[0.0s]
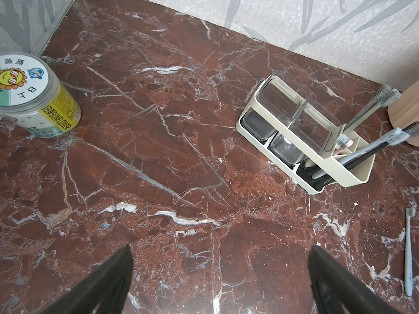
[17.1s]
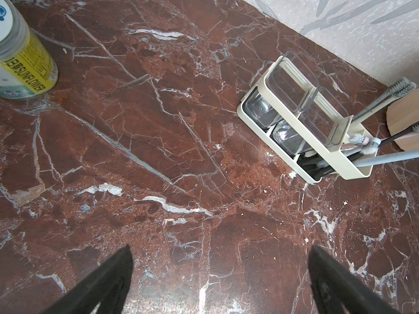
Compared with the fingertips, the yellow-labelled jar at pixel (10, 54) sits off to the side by two hundred twenty-two millimetres left.
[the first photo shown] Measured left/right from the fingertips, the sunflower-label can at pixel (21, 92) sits two hundred fifty-one millimetres left.
